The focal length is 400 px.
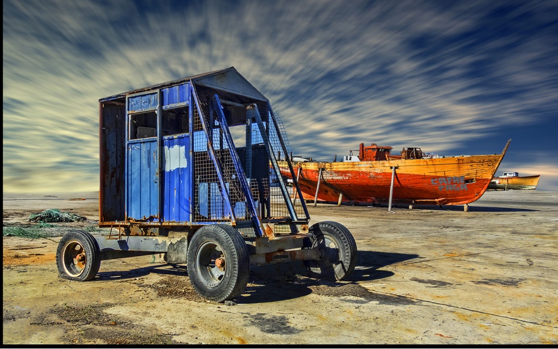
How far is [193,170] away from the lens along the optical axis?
261 inches

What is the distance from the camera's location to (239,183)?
659 centimetres

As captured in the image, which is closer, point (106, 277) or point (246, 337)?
point (246, 337)

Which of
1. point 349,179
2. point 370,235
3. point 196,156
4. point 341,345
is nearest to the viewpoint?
point 341,345

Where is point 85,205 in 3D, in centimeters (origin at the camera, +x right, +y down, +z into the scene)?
(-1537, 243, 3232)

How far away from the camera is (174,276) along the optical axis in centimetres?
725

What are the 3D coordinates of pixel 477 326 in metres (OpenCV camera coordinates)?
(2.19, 1.68, 4.43)

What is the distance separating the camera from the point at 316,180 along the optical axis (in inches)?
1209

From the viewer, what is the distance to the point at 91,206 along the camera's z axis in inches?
1202

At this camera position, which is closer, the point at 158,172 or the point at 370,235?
the point at 158,172

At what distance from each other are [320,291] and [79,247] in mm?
4562

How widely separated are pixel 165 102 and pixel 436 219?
14.5 meters

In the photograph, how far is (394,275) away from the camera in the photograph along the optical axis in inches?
279

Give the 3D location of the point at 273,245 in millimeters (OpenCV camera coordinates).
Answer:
(-85, 1049, 5970)

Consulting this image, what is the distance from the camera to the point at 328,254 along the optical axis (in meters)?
6.77

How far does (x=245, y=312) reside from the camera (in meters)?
5.02

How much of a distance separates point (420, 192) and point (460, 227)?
10491mm

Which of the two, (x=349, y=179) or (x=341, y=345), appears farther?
(x=349, y=179)

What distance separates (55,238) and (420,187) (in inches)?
789

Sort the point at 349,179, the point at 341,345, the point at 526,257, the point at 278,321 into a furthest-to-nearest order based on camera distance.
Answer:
the point at 349,179 > the point at 526,257 > the point at 278,321 > the point at 341,345

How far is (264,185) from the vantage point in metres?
7.69

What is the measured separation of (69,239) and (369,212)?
17700mm

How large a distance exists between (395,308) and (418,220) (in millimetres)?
13452
